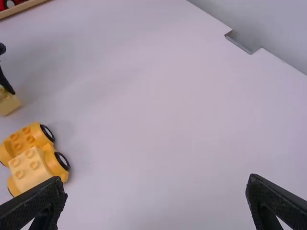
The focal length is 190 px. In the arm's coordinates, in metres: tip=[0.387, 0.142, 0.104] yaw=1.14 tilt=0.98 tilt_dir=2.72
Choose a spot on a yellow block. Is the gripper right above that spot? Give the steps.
Yellow block: at (30, 168)
Where the gripper would land: (157, 208)
Gap right in the picture ≈ -0.137 m
Gap up in the picture ≈ 0.035 m
Picture right, in the arm's axes = (cos(yaw), sin(yaw)) = (cos(1.14), sin(1.14)) = (0.418, 0.909)
Picture up, in the arm's axes = (-sin(yaw), cos(yaw)) = (-0.909, 0.418)
Move = gap right × picture right + gap up × picture up = -0.137 × (0.418, 0.909) + 0.035 × (-0.909, 0.418) = (-0.089, -0.110) m
Goal = tip + move = (0.387, 0.142) + (-0.089, -0.110) = (0.298, 0.032) m
Length of the move = √((-0.089)² + (-0.110)²) = 0.141 m
Lined up (within 0.02 m)? 0.141 ≥ 0.02, so no
